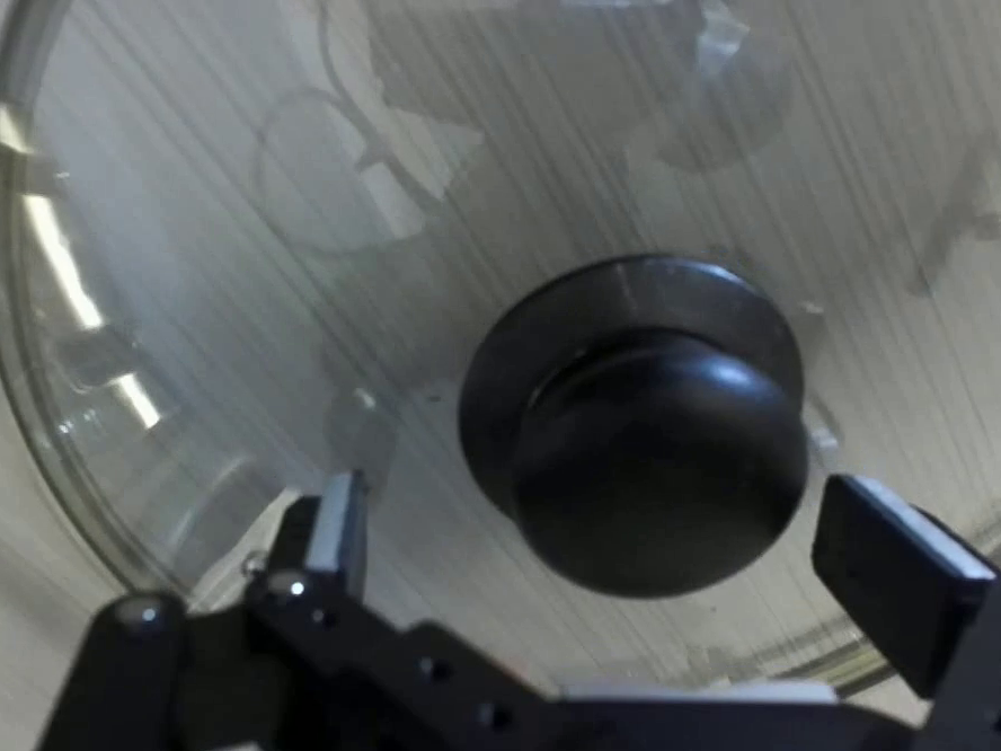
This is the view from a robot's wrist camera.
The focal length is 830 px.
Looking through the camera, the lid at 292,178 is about 15.8 cm away.
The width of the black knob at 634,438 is 6.4 cm.
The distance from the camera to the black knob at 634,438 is 14.3 cm.
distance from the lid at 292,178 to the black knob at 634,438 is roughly 8.0 cm
